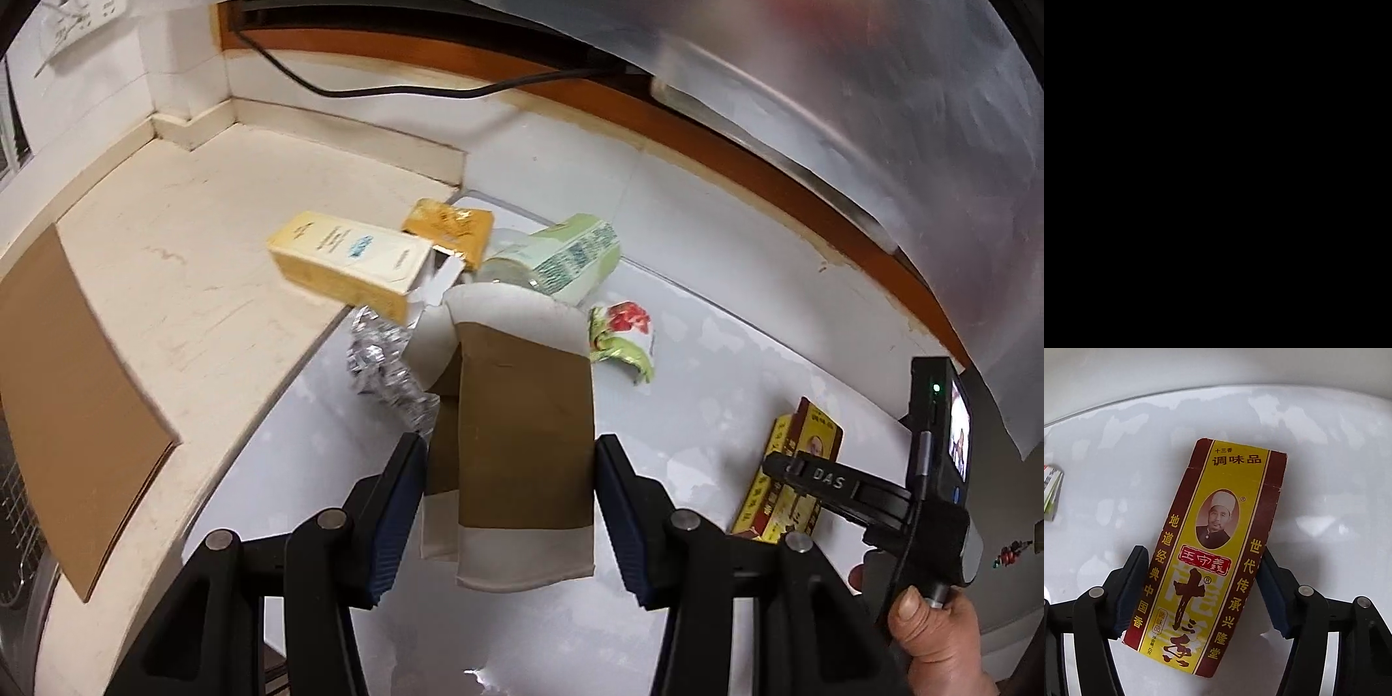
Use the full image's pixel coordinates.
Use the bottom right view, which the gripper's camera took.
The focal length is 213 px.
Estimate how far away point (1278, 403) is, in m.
0.160
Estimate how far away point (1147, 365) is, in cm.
15.2
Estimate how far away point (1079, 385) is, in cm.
16.4
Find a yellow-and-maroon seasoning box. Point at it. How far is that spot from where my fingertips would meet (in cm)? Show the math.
Where the fingertips would meet: at (1200, 558), depth ≈ 12.9 cm
Yellow-and-maroon seasoning box: at (1211, 555), depth ≈ 10.6 cm
Ahead = object depth - fingertip depth = 10.6 - 12.9 = -2.3 cm
Right of the fingertips ≈ 0.6 cm
Down from the fingertips ≈ -0.8 cm
Distance = sqrt(ahead^2 + right^2 + down^2) = sqrt((-2.3)^2 + 0.6^2 + (-0.8)^2) = 2.5 cm
